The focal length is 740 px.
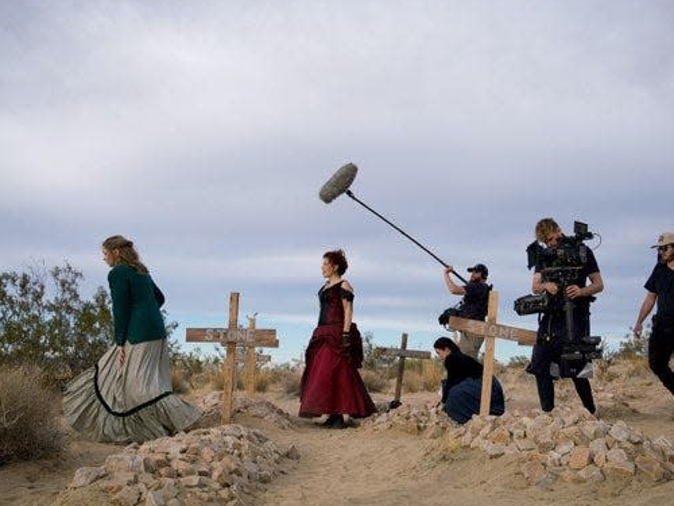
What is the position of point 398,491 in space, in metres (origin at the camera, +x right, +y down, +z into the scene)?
(0.47, 1.82, 5.63)

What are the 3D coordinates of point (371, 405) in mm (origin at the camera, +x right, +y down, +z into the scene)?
(427, 1894, 9182)

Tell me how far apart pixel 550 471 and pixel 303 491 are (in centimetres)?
192

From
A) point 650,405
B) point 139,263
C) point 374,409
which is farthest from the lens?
point 650,405

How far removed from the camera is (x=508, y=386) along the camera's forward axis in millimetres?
14849

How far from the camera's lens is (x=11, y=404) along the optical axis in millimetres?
6576

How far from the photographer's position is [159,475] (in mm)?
5440

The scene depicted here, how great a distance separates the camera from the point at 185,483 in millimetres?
5321

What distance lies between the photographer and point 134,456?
5531 millimetres

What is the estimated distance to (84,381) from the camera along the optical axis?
23.8ft

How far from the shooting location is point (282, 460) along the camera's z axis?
6958 mm

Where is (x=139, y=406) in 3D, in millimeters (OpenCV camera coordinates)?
(-1877, 1462, 7041)

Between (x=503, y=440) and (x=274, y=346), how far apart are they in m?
3.56

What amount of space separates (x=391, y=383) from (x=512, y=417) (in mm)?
10223

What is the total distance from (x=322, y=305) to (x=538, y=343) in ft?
9.07

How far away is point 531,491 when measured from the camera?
519 cm

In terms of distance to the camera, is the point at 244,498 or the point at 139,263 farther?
the point at 139,263

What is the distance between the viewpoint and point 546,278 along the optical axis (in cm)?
724

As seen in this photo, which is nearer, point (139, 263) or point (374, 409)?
point (139, 263)

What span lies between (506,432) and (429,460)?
74 centimetres

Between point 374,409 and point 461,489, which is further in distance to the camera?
point 374,409

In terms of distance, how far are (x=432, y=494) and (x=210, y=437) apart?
6.48 ft

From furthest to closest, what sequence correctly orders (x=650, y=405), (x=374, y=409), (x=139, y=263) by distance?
1. (x=650, y=405)
2. (x=374, y=409)
3. (x=139, y=263)
